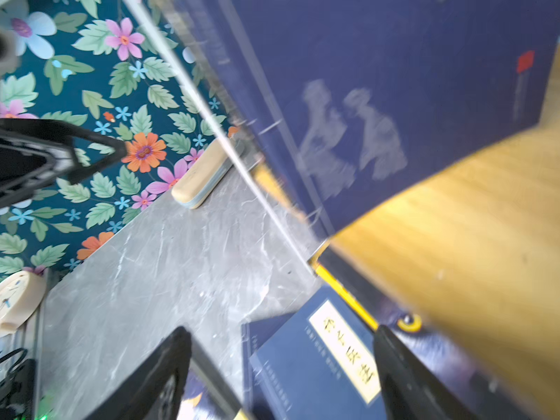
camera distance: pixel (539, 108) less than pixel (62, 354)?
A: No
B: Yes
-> B
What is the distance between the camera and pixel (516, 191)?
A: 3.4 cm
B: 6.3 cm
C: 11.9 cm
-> C
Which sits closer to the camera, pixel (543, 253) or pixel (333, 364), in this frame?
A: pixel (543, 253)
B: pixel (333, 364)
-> A
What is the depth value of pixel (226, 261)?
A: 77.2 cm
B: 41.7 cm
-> B
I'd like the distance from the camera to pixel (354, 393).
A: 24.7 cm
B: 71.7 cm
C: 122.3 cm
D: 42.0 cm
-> A
